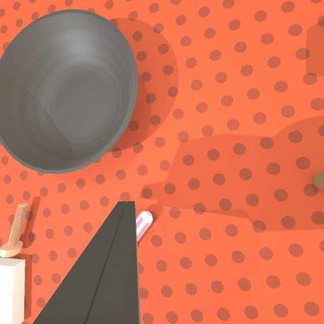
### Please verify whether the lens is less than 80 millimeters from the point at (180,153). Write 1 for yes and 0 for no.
0

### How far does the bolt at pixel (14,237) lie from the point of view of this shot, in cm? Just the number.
13.4

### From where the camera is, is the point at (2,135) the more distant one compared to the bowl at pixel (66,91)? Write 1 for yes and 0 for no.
0

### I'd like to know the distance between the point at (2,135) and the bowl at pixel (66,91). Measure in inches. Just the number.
2.7

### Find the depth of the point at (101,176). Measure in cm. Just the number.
13.3

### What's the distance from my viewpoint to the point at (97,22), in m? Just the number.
0.109

